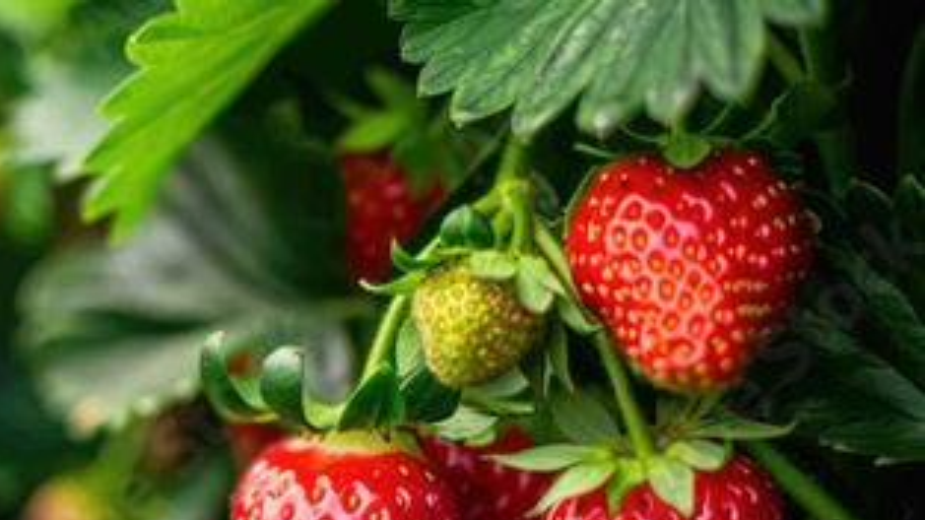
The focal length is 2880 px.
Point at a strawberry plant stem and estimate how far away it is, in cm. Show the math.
Position in the image: (625, 400)
Edges: (598, 332), (648, 456)
Size in pixels = √((648 − 598)² + (456 − 332)²) = 134 px
Actual size ≈ 1.8 cm
Distance from the camera = focal length × actual size / size in pixels = 2880 × 1.8 / 134 = 38.7 cm
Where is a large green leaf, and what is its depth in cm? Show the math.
Position in the image: (190, 288)
Edges: (39, 370), (338, 208)
Size in pixels = √((338 − 39)² + (370 − 208)²) = 340 px
Actual size ≈ 6.2 cm
Distance from the camera = focal length × actual size / size in pixels = 2880 × 6.2 / 340 = 52.5 cm
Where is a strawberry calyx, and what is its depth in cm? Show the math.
Position in the image: (630, 459)
Edges: (495, 459), (787, 429)
Size in pixels = √((787 − 495)² + (459 − 429)²) = 294 px
Actual size ≈ 3.9 cm
Distance from the camera = focal length × actual size / size in pixels = 2880 × 3.9 / 294 = 38.2 cm
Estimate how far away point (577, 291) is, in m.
0.383
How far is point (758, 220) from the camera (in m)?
0.372
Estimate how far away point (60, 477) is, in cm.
61.6
